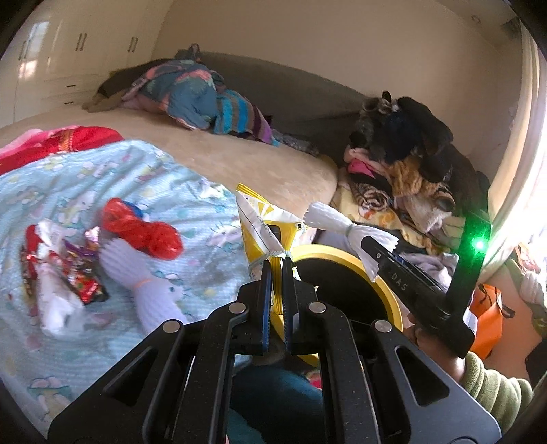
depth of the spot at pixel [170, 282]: 24.9 centimeters
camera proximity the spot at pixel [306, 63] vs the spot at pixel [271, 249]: the spot at pixel [271, 249]
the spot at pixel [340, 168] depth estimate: 146.8 centimeters
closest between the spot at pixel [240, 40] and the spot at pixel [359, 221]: the spot at pixel [359, 221]
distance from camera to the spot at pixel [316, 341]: 6.5 centimeters
